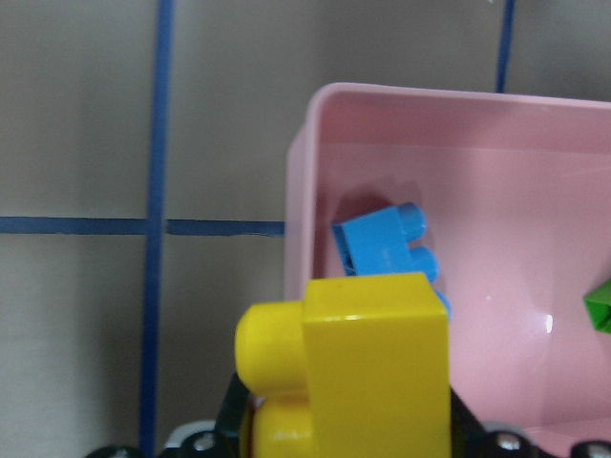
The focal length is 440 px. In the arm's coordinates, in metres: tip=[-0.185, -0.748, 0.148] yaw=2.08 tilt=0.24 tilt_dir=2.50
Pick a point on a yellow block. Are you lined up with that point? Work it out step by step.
Yellow block: at (372, 373)
Where the gripper would land: (342, 389)
Gap right in the picture ≈ -0.003 m
Gap up in the picture ≈ 0.019 m
Picture right, in the arm's axes = (cos(yaw), sin(yaw)) = (cos(2.08), sin(2.08)) = (-0.487, 0.873)
Picture up, in the arm's axes = (-sin(yaw), cos(yaw)) = (-0.873, -0.487)
Move = gap right * picture right + gap up * picture up = -0.003 * (-0.487, 0.873) + 0.019 * (-0.873, -0.487) = (-0.015, -0.012) m
New position = tip + move = (-0.185, -0.748) + (-0.015, -0.012) = (-0.200, -0.760) m
Distance to move = sqrt((-0.015)^2 + (-0.012)^2) = 0.019 m
Lined up (within 0.02 m)? 0.019 < 0.02, so yes
